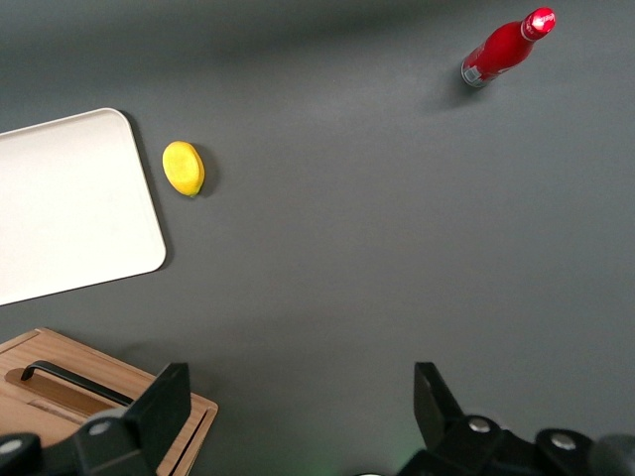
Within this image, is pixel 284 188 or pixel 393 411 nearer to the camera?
pixel 284 188

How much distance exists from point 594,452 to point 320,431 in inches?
26.71

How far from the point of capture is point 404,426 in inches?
27.07

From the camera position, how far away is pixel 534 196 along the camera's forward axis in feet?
2.031

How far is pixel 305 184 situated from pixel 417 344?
1.099 feet

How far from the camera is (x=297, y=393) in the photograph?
67.9cm

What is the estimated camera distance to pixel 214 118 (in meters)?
0.603

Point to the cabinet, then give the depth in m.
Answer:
(121, 378), 0.629 m

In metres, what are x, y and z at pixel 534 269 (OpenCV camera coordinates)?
(0.356, 0.052, 0.638)

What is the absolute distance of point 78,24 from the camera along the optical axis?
1.910ft

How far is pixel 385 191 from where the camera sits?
619 millimetres

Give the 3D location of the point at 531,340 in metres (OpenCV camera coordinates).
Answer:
(0.364, 0.178, 0.660)

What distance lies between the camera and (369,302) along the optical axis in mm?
650

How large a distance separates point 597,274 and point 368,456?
1.687 ft

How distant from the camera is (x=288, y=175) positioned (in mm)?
616

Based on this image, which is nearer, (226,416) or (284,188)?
(284,188)

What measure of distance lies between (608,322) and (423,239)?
1.177 feet
